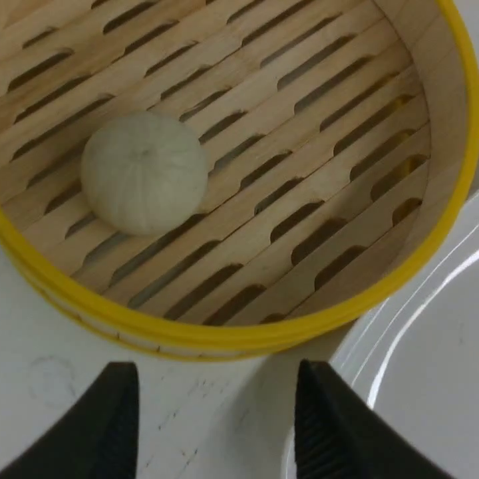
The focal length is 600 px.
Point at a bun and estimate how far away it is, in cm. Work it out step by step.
Location: (144, 171)
Endpoints: (80, 173), (208, 173)
Size in the image = 208 - 80 = 128 px
Real size: about 5.3 cm
Distance from the camera = focal length * real size / size in the image = 600 * 5.3 / 128 = 24.8 cm
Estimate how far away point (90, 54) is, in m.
0.285
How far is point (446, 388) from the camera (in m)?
0.284
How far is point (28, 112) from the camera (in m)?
0.278
